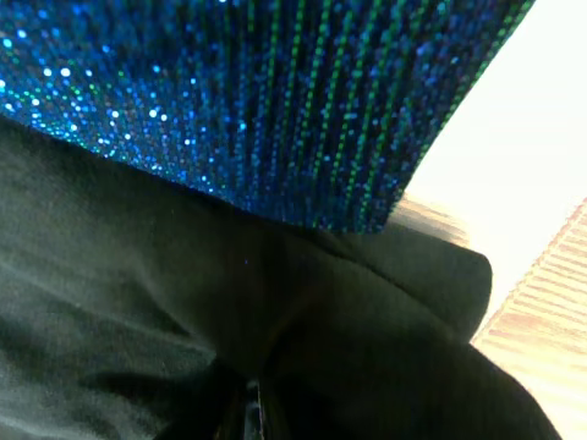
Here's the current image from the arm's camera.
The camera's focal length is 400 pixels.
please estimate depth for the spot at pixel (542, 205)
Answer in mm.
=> approx. 104 millimeters
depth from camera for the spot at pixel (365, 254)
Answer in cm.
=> approx. 9.6 centimeters
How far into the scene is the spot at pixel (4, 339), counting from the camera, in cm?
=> approx. 9.6 centimeters
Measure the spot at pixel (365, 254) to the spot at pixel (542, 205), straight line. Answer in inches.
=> approx. 1.8 inches
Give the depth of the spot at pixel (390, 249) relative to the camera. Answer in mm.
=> approx. 97 millimeters
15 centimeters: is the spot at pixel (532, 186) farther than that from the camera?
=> no
